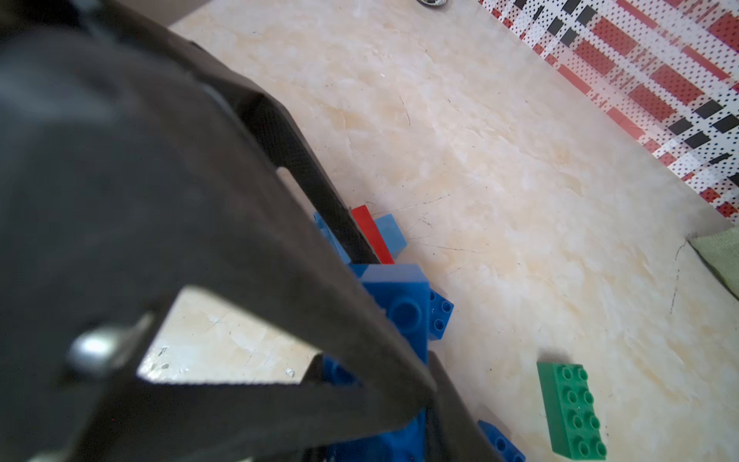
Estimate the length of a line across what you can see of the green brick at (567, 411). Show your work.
Physical size ≈ 3.7 cm
Edges: (546, 415), (592, 407)
Size in the image = sqrt((592 - 546)^2 + (415 - 407)^2) = 47 px
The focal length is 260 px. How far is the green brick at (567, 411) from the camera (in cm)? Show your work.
Distance = focal length * physical size / size in the image = 260 * 3.7 / 47 = 20.5 cm
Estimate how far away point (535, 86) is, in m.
0.43
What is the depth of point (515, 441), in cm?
21.2
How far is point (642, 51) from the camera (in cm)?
40.2
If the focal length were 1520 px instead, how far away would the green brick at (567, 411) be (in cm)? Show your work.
Distance = focal length * physical size / size in the image = 1520 * 3.7 / 47 = 119.7 cm
